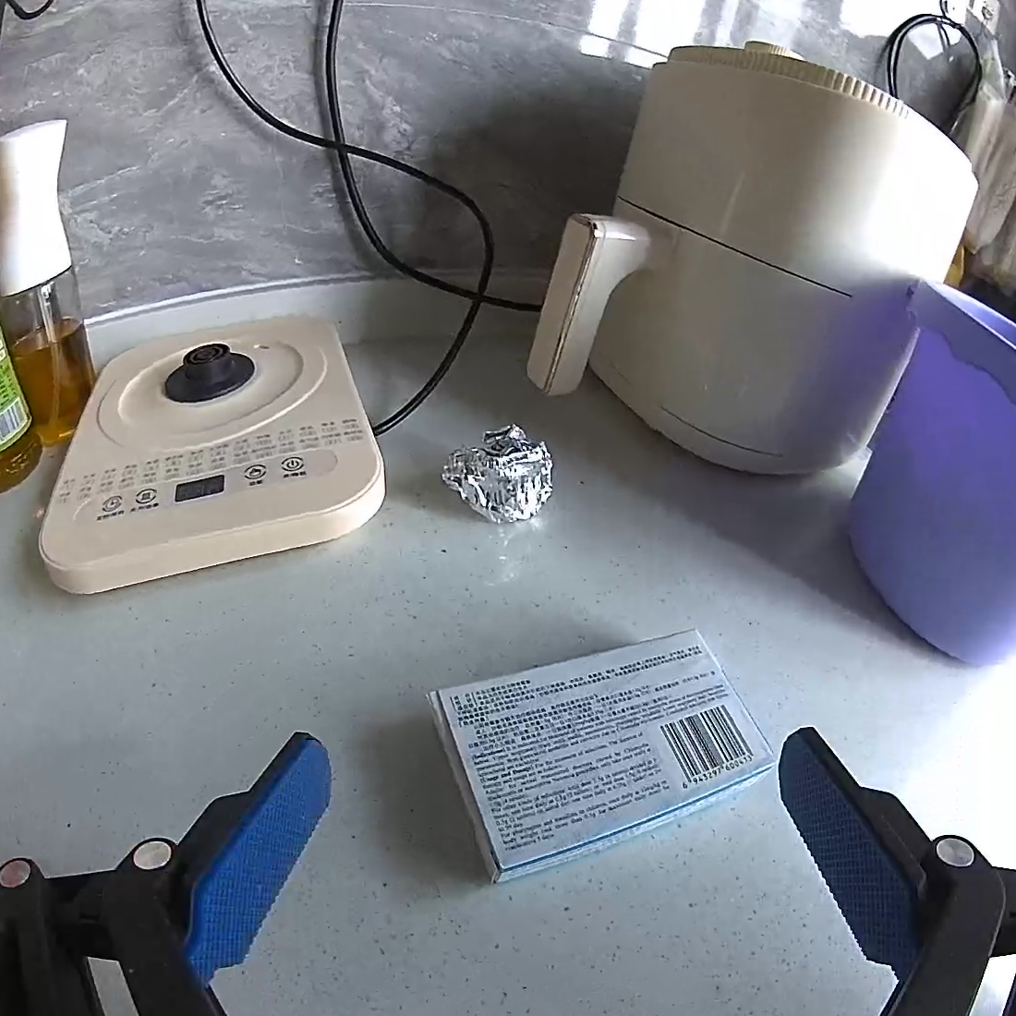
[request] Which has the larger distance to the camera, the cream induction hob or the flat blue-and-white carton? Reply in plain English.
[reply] When the cream induction hob and the flat blue-and-white carton are compared by camera distance, the farther is the cream induction hob.
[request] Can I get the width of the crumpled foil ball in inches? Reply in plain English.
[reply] The span of the crumpled foil ball from edge to edge is 1.7 inches.
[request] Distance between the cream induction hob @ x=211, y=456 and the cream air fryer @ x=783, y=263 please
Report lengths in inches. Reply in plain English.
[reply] The Euclidean distance from the cream induction hob to the cream air fryer measures 11.7 inches.
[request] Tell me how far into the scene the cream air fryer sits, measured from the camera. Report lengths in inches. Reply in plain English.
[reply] Seen from the camera, the cream air fryer lies at a depth of 9.5 inches.
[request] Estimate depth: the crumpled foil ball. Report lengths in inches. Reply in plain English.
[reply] The z-distance from the camera to the crumpled foil ball is 9.7 inches.
